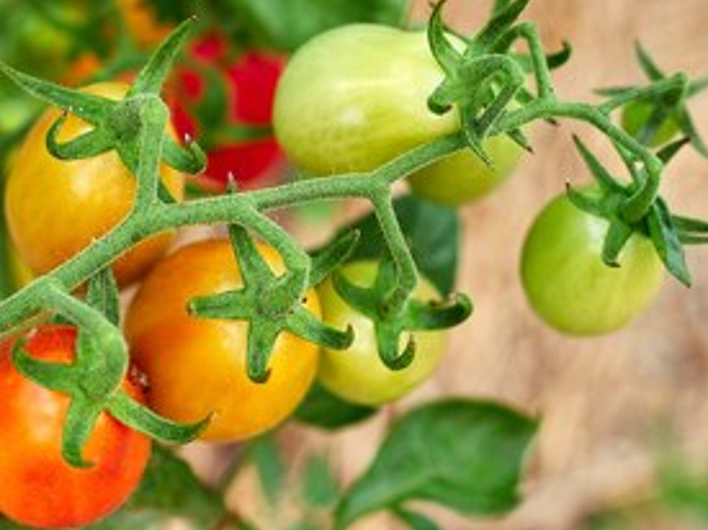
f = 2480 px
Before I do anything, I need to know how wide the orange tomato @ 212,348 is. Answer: approximately 2.7 cm
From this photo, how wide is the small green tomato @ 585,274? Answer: approximately 2.0 cm
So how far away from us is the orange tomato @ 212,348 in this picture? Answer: approximately 33.9 cm
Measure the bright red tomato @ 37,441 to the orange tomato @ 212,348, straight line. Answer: approximately 2.7 cm
